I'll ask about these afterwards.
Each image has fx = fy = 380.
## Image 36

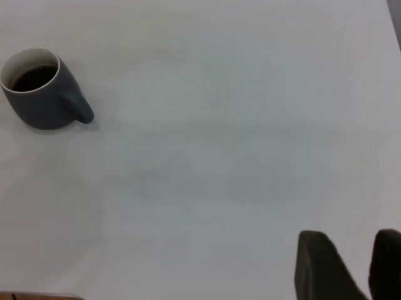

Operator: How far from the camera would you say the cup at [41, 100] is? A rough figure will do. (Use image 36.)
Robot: That's 499 mm.
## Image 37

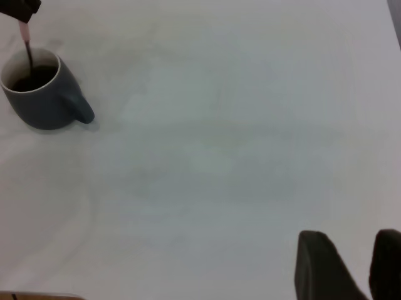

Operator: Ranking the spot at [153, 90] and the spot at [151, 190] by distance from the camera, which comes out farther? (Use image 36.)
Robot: The spot at [153, 90] is more distant.
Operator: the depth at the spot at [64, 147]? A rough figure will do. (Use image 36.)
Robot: About 554 mm from the camera.
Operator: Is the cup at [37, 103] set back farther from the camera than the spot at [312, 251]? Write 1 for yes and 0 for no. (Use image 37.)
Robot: 1
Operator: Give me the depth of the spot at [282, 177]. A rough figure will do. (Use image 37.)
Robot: Looks like 527 mm.
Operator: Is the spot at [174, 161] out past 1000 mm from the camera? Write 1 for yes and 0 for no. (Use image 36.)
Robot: 0
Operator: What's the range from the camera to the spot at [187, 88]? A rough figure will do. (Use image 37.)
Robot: Roughly 604 mm from the viewpoint.
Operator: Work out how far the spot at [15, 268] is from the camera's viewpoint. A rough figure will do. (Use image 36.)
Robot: I'd say 470 mm.
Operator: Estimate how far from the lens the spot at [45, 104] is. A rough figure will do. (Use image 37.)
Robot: Somewhere near 508 mm.
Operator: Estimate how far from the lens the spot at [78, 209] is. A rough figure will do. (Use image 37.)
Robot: About 507 mm from the camera.
